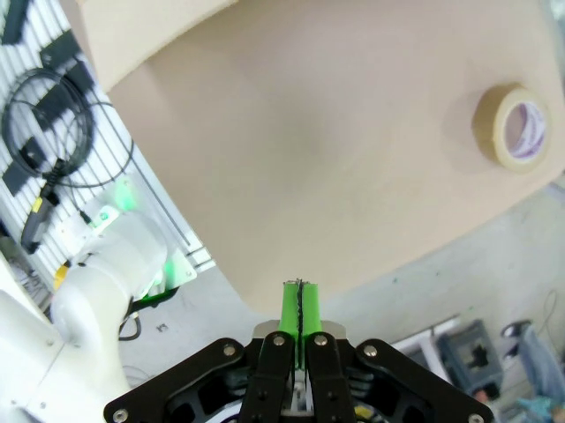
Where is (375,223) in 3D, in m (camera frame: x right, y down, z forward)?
(0.122, 0.007, 0.418)

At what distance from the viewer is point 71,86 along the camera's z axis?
0.440 meters

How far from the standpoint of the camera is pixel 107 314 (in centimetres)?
37.4

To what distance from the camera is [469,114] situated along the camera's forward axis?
355 millimetres

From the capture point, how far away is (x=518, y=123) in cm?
33.9

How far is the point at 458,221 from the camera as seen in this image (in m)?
0.417

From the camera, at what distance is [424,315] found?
1645 millimetres

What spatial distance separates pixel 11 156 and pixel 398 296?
1687 mm

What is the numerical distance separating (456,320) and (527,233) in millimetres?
671

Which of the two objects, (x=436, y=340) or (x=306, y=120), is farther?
(x=436, y=340)

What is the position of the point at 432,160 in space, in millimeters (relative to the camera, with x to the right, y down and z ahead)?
(192, -74, 382)

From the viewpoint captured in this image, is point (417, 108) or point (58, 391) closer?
point (58, 391)

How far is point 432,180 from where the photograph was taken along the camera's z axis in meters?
0.393

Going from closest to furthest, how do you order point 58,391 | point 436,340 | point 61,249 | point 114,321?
point 58,391 < point 114,321 < point 61,249 < point 436,340

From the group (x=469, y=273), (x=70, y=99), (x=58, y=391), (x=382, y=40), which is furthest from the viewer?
(x=469, y=273)

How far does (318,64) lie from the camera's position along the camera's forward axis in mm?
336

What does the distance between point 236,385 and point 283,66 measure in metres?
0.331

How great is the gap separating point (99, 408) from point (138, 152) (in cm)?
41.5

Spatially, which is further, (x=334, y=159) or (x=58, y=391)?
(x=334, y=159)

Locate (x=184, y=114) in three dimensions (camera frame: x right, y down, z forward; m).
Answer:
(-0.119, -0.124, 0.357)

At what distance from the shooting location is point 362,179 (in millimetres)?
393

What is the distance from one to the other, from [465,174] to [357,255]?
189mm

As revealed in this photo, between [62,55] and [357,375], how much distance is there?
63.8 centimetres
